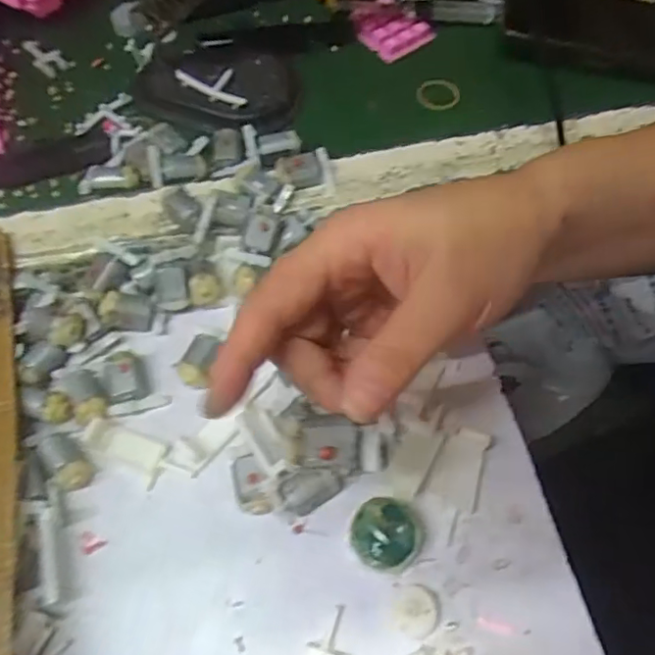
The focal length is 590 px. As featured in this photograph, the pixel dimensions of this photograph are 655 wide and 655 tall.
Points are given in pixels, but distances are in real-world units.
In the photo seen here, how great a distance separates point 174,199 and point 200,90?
0.104m

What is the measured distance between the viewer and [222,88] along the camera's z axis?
16.52 inches

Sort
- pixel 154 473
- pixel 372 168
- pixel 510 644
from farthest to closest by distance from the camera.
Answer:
pixel 372 168 → pixel 154 473 → pixel 510 644

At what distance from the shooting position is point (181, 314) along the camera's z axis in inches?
13.81

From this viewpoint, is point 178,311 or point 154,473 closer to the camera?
point 154,473

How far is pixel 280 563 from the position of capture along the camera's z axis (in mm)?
289

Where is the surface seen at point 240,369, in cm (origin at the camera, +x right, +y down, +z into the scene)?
(-3.0, 1.5, 20.5)

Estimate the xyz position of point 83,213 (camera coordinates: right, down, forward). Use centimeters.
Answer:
(-15.3, -7.2, 37.0)

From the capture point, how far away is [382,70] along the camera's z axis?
455mm

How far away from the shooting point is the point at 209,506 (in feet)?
0.983

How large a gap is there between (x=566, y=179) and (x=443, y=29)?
28.7cm

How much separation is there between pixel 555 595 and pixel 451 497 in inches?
2.52

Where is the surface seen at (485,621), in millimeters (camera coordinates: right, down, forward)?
(74, 138, 276)

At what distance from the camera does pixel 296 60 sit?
448mm

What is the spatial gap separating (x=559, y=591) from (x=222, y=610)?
160 millimetres

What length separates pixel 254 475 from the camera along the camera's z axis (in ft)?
0.963

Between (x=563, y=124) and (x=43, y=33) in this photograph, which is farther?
(x=43, y=33)

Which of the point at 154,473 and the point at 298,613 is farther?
the point at 154,473

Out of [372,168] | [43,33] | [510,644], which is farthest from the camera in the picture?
[43,33]

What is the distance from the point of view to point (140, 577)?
28.6 centimetres

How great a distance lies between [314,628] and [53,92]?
0.403 metres

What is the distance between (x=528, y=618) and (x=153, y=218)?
0.301m

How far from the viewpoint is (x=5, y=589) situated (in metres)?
0.250
